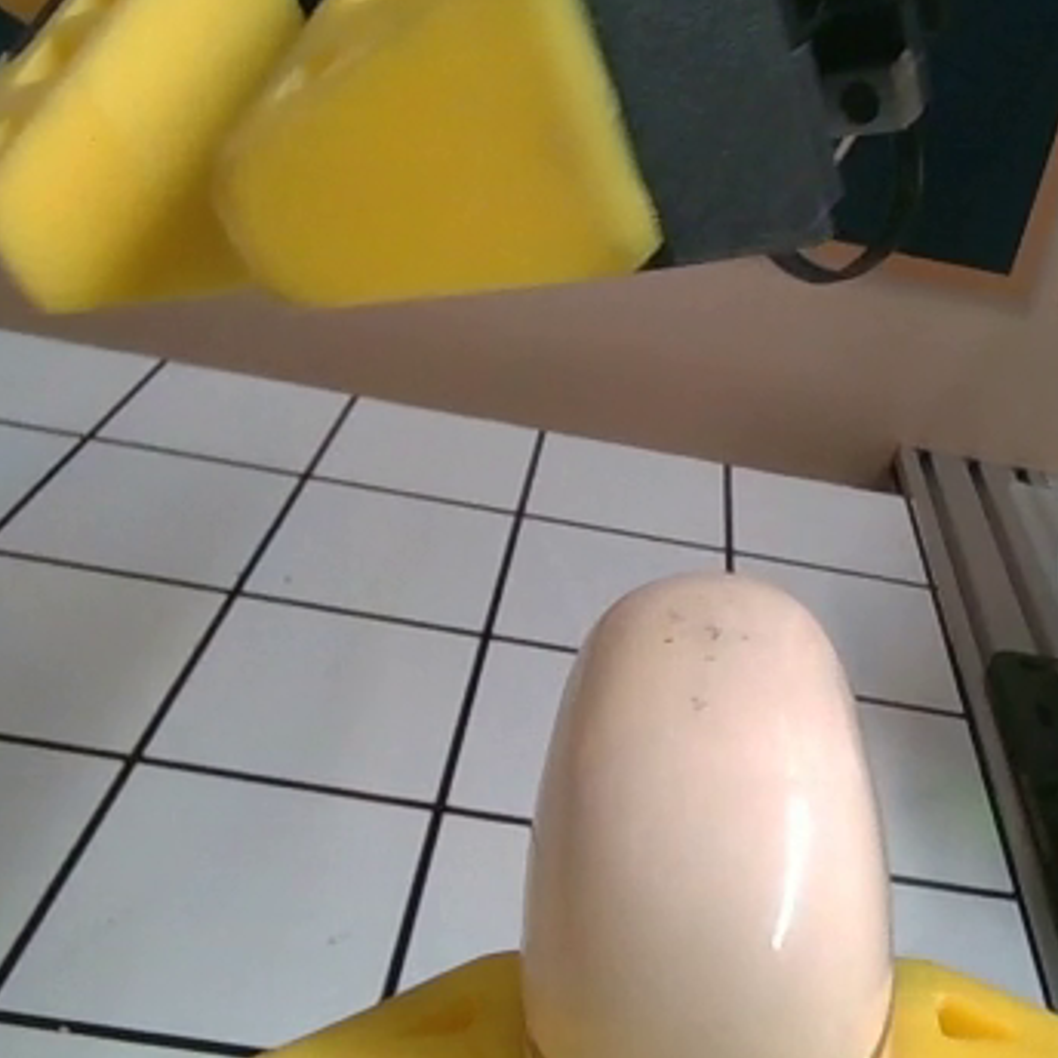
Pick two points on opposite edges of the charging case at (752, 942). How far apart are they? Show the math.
Physical size: about 2.1 cm
Edges: (524, 942), (890, 942)
Apparent size = 890 - 524 = 366 px
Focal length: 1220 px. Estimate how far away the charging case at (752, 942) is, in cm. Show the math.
Depth = focal length * physical size / apparent size = 1220 * 2.1 / 366 = 7.0 cm
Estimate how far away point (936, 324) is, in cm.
68.2
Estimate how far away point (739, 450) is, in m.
0.723
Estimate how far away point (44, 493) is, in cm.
50.9
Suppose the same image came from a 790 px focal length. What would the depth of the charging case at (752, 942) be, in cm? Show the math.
Depth = focal length * physical size / apparent size = 790 * 2.1 / 366 = 4.5 cm
